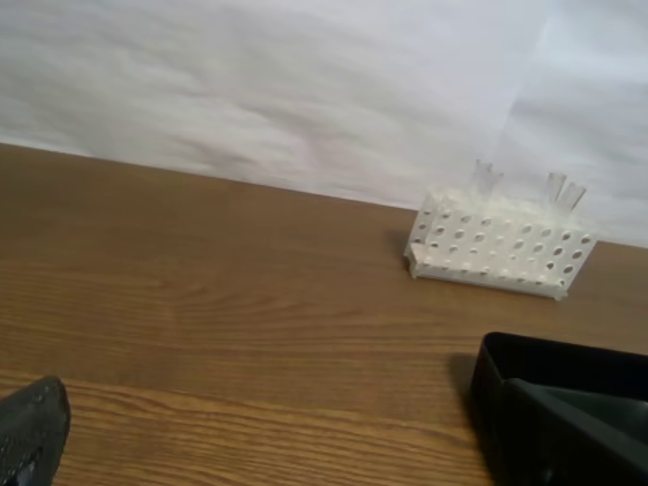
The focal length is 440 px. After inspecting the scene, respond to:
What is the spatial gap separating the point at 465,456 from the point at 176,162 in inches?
19.68

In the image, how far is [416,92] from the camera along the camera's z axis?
1.904 ft

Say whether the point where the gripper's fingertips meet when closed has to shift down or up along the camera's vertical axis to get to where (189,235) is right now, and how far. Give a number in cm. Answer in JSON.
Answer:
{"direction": "up", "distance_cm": 4.4}

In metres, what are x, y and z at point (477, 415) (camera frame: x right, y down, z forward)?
(0.115, 0.130, 0.343)

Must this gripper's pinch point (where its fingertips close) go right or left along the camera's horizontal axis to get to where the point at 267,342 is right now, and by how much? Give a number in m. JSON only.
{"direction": "left", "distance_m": 0.037}

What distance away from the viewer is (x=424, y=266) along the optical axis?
492 mm

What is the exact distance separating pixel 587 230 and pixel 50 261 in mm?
542

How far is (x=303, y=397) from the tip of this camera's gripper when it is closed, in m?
0.236

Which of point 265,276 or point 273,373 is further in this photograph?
point 265,276

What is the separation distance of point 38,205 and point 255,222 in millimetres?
247

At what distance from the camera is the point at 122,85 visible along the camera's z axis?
1.789 feet

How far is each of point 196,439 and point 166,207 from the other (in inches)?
12.55

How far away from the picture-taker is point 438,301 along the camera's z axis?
0.467 metres

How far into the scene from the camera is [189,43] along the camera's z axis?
52.7 centimetres

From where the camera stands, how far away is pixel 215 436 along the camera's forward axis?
0.899 ft

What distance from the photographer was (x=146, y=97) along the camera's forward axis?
1.823ft

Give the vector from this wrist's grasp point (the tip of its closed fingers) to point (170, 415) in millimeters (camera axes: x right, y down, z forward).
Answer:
(-91, 78, 182)

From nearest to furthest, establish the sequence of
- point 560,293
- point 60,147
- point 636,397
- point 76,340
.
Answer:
point 76,340
point 636,397
point 560,293
point 60,147

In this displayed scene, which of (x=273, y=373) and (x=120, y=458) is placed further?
(x=273, y=373)

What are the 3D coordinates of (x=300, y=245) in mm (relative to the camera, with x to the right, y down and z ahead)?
(-28, 2, 507)

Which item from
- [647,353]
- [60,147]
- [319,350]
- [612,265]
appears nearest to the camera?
[319,350]

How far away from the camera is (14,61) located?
0.522m

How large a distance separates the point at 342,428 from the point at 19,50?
1.926 ft

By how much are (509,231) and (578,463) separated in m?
0.438

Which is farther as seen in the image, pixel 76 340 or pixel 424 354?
pixel 424 354

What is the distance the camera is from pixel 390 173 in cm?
63.3

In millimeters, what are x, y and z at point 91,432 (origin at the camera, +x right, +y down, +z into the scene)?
(-143, 117, 254)
